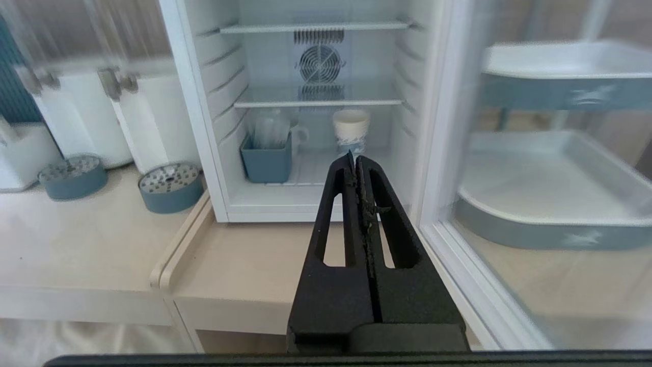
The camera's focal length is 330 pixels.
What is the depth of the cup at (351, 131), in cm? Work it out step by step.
True size ≈ 6.1 cm
Edge pixels: (334, 131), (366, 132)
Size in the image = √((366 - 334)² + (132 - 131)²) = 32 px
Distance from the camera = focal length × true size / size in the image = 330 × 6.1 / 32 = 62.9 cm
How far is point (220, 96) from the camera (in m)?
0.541
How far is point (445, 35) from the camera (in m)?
0.384
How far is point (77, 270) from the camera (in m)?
0.536
